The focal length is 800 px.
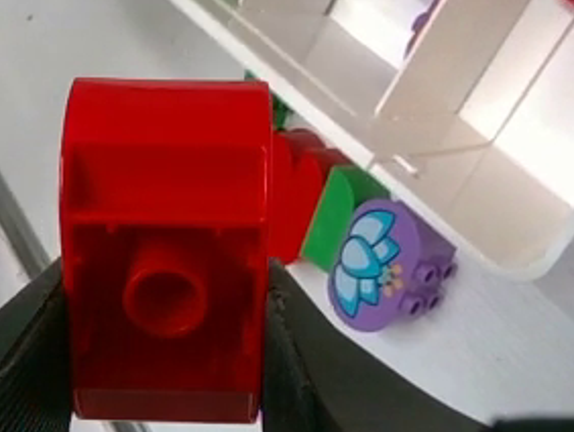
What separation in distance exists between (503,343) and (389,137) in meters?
0.12

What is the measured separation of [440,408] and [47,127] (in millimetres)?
531

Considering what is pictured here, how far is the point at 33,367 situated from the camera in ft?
0.34

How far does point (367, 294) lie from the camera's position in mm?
367

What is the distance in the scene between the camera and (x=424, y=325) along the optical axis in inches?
15.20

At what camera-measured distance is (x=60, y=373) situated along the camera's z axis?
0.12 m

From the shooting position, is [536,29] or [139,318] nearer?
[139,318]

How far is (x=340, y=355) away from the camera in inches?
3.94

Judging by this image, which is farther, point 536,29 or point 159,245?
point 536,29

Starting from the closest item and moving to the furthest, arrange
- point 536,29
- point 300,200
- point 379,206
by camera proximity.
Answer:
point 536,29 → point 379,206 → point 300,200

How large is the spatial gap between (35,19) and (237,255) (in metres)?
0.51

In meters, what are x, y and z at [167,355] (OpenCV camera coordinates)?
(-0.019, 0.023, 0.129)

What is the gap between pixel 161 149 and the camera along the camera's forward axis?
0.385 feet

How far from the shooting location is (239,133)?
120mm

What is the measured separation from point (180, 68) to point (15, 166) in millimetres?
200

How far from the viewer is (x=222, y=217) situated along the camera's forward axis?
11.8cm

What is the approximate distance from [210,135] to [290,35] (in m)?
0.24

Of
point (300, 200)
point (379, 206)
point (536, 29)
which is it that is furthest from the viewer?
point (300, 200)

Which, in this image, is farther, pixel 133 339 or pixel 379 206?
pixel 379 206

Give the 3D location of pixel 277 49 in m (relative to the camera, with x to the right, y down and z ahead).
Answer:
(-0.004, -0.070, 0.334)

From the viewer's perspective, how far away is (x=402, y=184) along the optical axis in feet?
0.93

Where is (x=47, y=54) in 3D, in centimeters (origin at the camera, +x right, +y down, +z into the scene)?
(-17.5, -11.9, 56.7)
